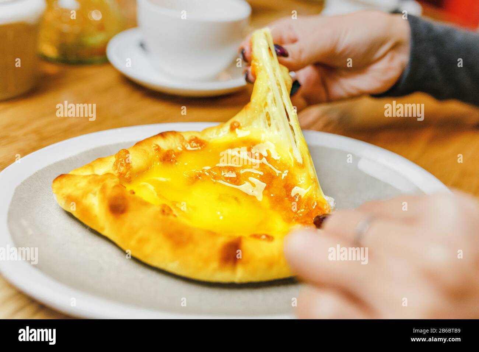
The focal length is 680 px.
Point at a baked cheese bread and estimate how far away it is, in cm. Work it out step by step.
Location: (210, 187)
Edge pixels: (97, 229), (307, 151)
Size in pixels = sqrt((307 - 97)^2 + (229 - 151)^2) = 224 px
Real size ≈ 15.2 cm
Depth = focal length * real size / size in pixels = 680 * 15.2 / 224 = 46.1 cm
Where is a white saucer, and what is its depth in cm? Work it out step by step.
Location: (162, 80)
Edge pixels: (106, 51), (241, 88)
Size in pixels = sqrt((241 - 106)^2 + (88 - 51)^2) = 140 px
Real size ≈ 13.7 cm
Depth = focal length * real size / size in pixels = 680 * 13.7 / 140 = 66.5 cm
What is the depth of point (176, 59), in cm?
65.2
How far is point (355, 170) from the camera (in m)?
0.53
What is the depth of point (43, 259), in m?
0.41
